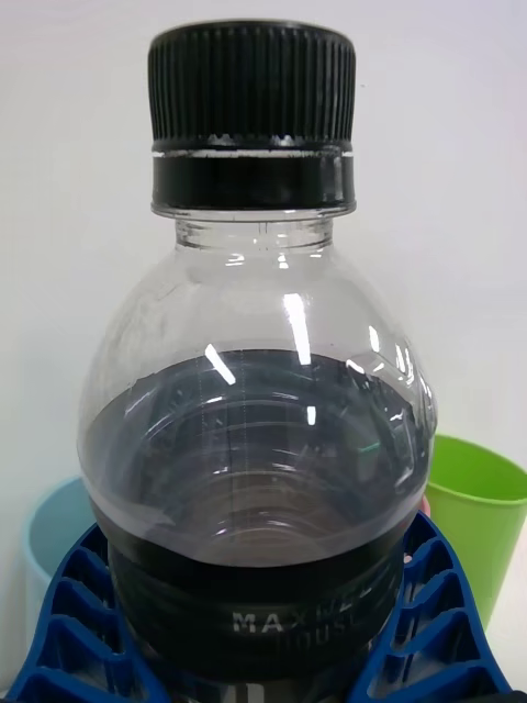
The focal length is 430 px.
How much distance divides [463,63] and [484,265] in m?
0.232

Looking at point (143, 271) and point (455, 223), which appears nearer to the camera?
point (143, 271)

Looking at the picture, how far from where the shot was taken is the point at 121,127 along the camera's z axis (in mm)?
314

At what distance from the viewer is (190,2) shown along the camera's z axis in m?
0.318

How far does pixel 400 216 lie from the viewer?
474 mm

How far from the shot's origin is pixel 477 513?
1.320 feet

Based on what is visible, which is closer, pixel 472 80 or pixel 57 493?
pixel 57 493

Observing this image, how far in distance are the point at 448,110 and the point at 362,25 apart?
0.138 m

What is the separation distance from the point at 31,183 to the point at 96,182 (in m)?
0.043

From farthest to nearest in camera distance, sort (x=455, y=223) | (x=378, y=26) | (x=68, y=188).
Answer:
(x=455, y=223), (x=378, y=26), (x=68, y=188)

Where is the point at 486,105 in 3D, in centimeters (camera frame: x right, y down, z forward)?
(26.2, -28.8, 49.7)

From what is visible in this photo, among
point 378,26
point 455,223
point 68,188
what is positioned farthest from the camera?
point 455,223

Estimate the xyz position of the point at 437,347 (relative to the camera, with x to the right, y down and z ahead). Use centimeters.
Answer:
(22.5, -0.8, 55.2)

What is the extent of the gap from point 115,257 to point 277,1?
0.251m

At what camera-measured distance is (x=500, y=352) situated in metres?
0.615

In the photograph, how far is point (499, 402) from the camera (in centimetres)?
64.7

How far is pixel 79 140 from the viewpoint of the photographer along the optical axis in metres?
0.303

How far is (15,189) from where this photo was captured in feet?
0.958

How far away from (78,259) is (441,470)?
48.2 cm

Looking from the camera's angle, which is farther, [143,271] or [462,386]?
[462,386]

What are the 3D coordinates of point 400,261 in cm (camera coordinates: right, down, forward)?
(15.7, -10.4, 48.9)

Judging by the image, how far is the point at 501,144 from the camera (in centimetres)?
52.1

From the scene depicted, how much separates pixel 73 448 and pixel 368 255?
34.7 cm
